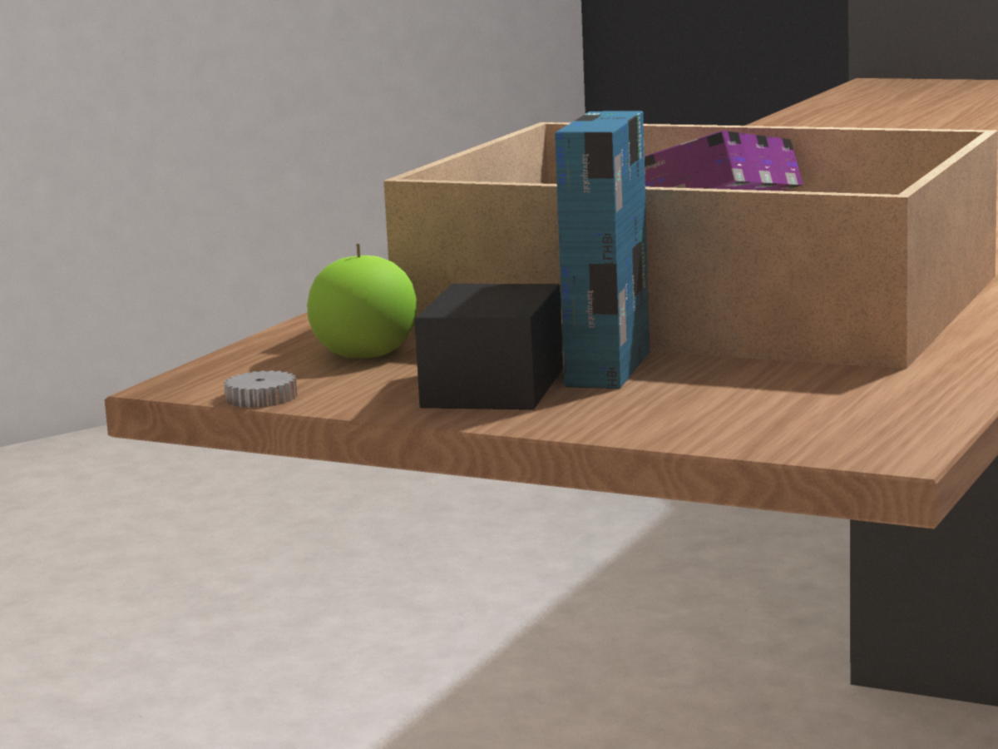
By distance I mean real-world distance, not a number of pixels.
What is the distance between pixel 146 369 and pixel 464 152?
3.27 m

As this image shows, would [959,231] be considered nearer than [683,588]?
Yes

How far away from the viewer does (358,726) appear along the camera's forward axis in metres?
3.14

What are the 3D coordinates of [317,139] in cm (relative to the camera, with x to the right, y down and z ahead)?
(-43.8, -56.6, 498.4)

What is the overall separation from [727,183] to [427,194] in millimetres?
225

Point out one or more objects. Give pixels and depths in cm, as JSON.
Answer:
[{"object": "box", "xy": [725, 164], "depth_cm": 155.5}]

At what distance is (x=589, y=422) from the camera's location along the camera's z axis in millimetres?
1341

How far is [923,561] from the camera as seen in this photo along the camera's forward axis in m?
3.10

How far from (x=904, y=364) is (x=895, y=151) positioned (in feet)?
1.04

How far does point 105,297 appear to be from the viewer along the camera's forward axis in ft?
15.60

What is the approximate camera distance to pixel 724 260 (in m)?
1.47

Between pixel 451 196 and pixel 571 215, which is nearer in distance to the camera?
pixel 571 215

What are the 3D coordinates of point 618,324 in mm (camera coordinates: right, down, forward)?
(81, -34, 1403)

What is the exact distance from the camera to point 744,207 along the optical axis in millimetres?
1451

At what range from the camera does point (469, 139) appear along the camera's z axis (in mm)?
5225

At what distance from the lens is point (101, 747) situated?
310.8 cm

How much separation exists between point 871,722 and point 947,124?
99.7 centimetres

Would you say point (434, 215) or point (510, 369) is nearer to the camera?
point (510, 369)
